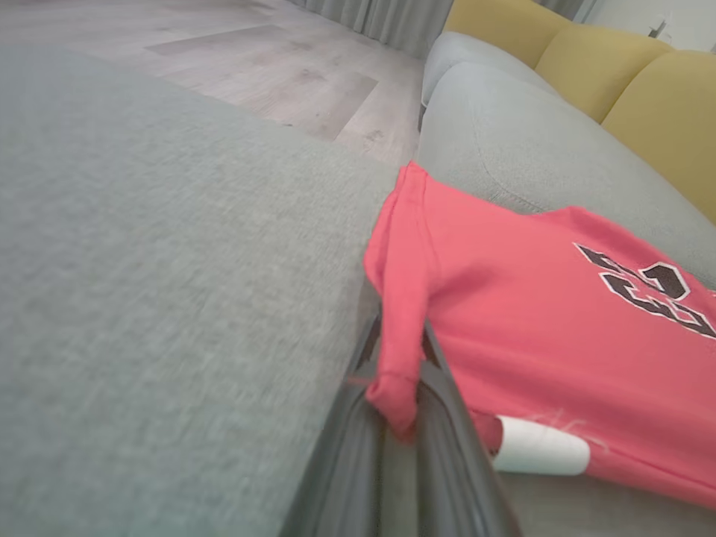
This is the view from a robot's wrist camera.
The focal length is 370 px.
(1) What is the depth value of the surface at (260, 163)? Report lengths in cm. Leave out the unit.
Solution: 20.1
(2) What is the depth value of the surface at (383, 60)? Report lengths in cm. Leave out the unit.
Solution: 249.4
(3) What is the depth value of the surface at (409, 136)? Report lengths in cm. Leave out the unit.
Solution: 150.5
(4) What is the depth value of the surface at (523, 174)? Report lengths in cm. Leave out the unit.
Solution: 46.4
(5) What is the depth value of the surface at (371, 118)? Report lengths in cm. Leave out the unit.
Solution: 152.4
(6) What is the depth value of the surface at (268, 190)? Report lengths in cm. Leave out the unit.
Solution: 18.1
